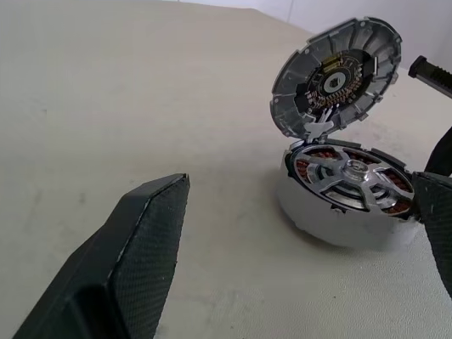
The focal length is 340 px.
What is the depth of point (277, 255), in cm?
17.9
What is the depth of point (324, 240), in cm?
19.6
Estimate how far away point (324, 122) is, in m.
0.21
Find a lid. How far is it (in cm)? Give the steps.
Position in the image: (327, 87)
Edges: (271, 110), (400, 48)
Apparent size = sqrt((400 - 271)^2 + (110 - 48)^2) = 143 px
Actual size: about 8.1 cm
Distance = focal length * actual size / apparent size = 340 * 8.1 / 143 = 19.3 cm
